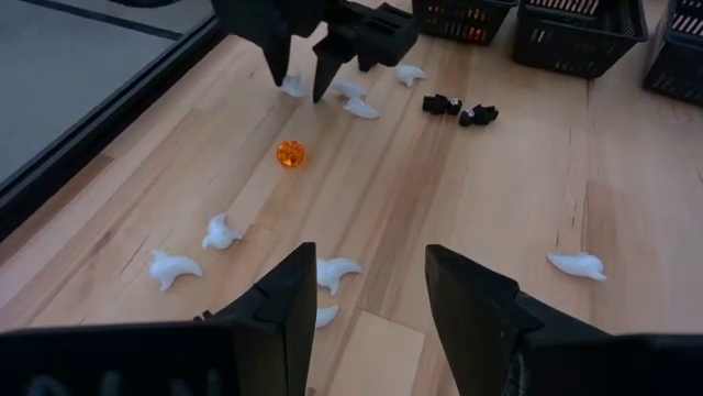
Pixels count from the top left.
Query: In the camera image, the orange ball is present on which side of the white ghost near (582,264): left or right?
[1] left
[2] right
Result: 1
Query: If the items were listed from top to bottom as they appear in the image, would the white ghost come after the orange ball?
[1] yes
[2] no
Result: 1
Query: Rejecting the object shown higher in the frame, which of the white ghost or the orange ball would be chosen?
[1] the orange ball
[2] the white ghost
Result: 2
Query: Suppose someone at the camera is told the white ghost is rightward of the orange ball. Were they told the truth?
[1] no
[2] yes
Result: 2
